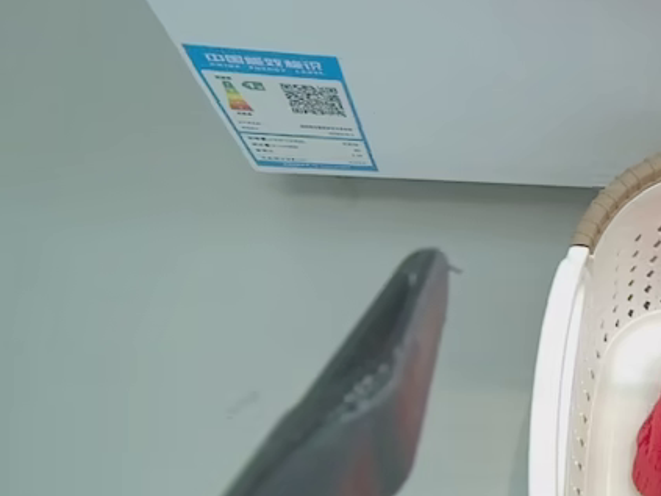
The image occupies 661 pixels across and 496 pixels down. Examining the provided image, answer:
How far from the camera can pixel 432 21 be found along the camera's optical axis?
32.8 cm

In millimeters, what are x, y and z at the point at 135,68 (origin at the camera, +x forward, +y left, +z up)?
(585, 126, 123)

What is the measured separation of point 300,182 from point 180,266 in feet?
0.29

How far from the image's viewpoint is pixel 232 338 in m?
0.49

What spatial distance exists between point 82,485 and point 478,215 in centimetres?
26.5

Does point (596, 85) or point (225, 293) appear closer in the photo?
point (596, 85)

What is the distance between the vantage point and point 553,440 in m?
0.27

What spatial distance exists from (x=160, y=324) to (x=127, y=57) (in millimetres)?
201

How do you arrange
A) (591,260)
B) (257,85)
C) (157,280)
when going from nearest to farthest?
(591,260) → (257,85) → (157,280)

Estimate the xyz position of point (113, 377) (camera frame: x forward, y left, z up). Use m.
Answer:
(0.491, 0.116, -0.073)

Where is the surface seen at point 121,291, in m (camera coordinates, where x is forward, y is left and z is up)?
(0.514, 0.117, -0.026)

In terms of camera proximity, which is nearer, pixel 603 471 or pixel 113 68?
pixel 603 471

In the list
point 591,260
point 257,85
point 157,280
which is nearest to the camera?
point 591,260

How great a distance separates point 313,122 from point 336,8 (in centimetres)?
9.7

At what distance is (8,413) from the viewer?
1.623 feet

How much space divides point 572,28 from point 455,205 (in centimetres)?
19.4

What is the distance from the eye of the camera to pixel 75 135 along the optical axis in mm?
570

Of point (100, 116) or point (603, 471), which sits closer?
point (603, 471)

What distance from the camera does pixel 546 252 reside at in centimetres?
46.4

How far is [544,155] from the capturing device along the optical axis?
409mm

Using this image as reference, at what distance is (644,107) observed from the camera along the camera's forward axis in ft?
1.15

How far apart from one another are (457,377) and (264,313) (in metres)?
0.12

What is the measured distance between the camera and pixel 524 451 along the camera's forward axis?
41.9 cm
